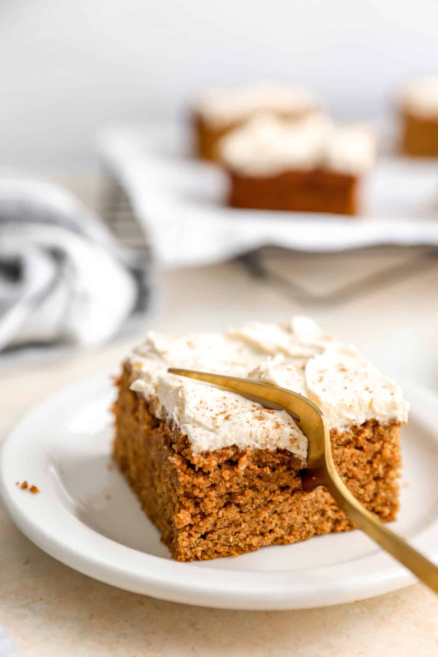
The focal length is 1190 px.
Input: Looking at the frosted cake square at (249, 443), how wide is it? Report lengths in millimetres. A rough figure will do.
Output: approximately 60 mm
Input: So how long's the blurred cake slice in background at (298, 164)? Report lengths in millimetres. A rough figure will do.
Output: approximately 71 mm
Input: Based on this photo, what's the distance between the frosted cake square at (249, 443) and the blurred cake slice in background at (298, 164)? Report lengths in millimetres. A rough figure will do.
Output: approximately 278 mm
